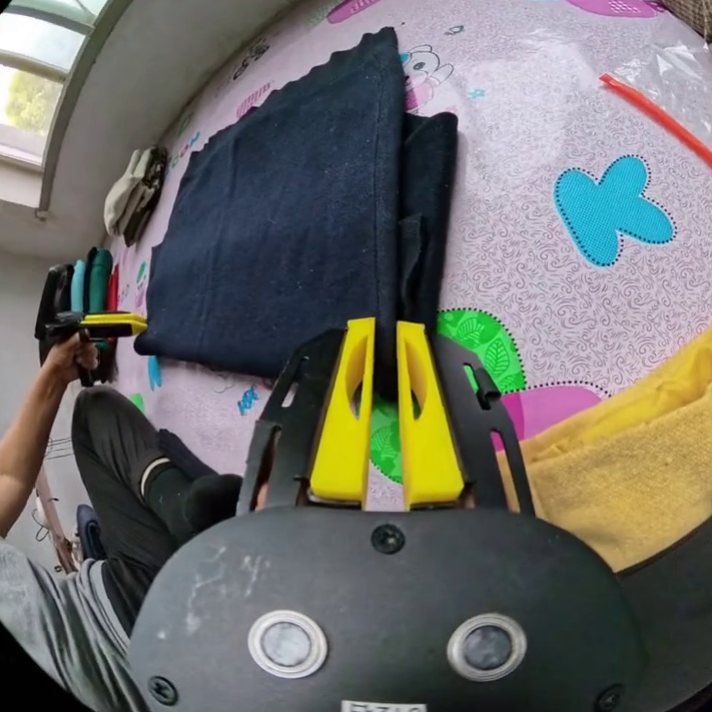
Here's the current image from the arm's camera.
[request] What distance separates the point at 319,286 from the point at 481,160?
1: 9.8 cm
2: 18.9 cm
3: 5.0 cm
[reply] 2: 18.9 cm
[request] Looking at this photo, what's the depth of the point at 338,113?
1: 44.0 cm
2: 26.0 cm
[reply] 2: 26.0 cm
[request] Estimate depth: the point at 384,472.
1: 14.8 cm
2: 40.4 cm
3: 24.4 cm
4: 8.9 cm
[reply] 3: 24.4 cm
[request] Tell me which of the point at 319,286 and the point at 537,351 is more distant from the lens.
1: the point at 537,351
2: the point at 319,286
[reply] 2: the point at 319,286
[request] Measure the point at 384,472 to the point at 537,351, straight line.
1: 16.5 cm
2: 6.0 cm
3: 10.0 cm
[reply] 1: 16.5 cm
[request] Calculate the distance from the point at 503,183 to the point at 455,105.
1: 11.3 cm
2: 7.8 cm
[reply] 1: 11.3 cm
